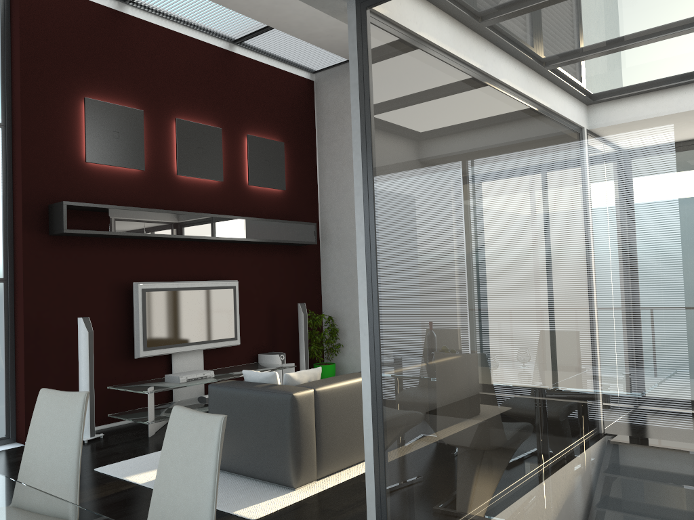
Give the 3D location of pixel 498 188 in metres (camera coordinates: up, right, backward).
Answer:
(0.28, 0.59, -2.34)

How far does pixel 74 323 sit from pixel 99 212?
1.17m

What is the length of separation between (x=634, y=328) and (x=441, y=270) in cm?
77

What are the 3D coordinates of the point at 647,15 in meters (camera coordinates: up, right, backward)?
(0.82, 1.01, -2.01)

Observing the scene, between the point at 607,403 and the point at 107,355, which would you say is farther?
the point at 107,355

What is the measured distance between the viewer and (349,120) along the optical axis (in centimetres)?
867

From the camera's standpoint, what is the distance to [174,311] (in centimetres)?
673

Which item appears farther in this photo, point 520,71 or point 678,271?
point 520,71

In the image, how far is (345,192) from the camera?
8695mm

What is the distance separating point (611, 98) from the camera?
2.08 meters

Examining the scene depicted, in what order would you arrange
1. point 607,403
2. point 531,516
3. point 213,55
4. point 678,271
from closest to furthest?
point 678,271
point 607,403
point 531,516
point 213,55

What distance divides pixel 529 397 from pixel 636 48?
1.28 metres

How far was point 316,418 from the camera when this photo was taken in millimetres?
4228

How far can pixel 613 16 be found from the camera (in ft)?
6.82

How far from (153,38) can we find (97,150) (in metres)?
1.62

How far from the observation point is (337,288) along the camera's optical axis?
346 inches

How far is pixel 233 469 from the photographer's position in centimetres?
440

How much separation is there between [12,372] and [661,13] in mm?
5972

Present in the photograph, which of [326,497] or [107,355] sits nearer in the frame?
[326,497]

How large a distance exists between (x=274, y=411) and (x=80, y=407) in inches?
70.2

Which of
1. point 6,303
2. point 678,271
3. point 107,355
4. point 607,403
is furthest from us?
point 107,355

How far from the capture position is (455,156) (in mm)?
2461

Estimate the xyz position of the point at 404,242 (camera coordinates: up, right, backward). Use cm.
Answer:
(8, 25, -261)
